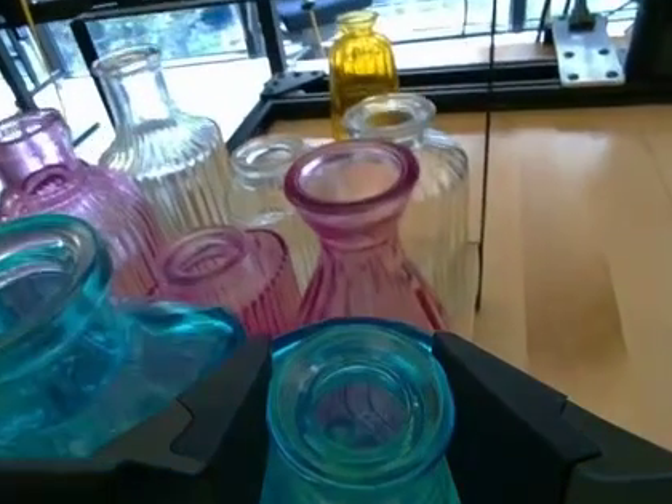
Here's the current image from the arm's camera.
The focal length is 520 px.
depth of the point at column 306, row 492
(in millimetres)
Answer: approximately 94 mm
What's the range from the camera to the point at column 156, row 372? (in millimetres)
Answer: approximately 115 mm
How far is the point at column 650, row 448 from where the picture was taken? (in millimetres)
Answer: approximately 64 mm
Please report the distance between the lens and the point at column 599, row 221. (in millimetres)
Answer: approximately 349 mm
